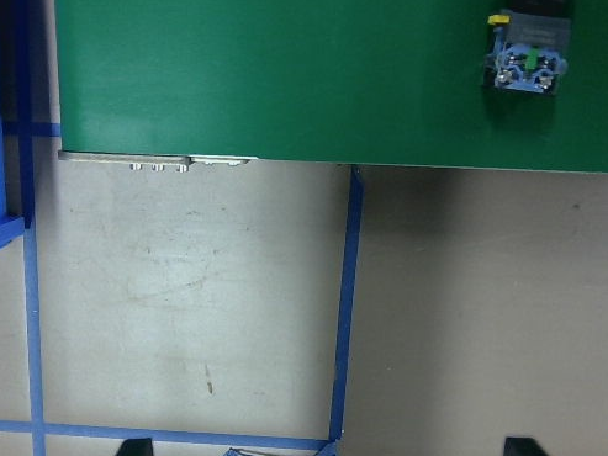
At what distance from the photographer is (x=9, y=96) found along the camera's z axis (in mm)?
399

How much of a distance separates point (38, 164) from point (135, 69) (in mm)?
131

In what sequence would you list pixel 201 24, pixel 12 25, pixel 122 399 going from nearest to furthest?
pixel 201 24 < pixel 12 25 < pixel 122 399

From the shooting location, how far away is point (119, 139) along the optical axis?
337 mm

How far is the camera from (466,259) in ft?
1.401

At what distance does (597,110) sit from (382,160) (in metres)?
0.127

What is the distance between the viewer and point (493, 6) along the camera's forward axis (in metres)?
0.329

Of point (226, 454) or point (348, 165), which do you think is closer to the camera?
point (348, 165)

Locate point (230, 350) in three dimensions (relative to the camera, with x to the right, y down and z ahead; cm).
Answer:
(-5.7, 9.5, 44.0)

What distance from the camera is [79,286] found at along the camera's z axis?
428 millimetres

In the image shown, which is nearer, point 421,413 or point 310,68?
point 310,68

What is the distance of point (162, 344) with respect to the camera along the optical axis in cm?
43.8

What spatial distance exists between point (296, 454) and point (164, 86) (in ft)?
0.992

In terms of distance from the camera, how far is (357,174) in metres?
0.414

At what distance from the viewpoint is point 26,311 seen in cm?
43.2

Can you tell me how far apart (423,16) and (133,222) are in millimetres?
242

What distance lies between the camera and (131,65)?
33.0 cm

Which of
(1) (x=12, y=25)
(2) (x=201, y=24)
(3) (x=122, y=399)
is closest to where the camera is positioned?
(2) (x=201, y=24)

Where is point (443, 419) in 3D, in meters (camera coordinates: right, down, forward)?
(0.111, 0.152, 0.453)

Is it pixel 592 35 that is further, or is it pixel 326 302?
pixel 326 302

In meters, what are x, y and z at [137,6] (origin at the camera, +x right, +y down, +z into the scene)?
(-0.094, -0.125, 0.325)

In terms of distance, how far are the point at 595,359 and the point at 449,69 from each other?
0.863 ft

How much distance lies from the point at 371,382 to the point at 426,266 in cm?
10.1
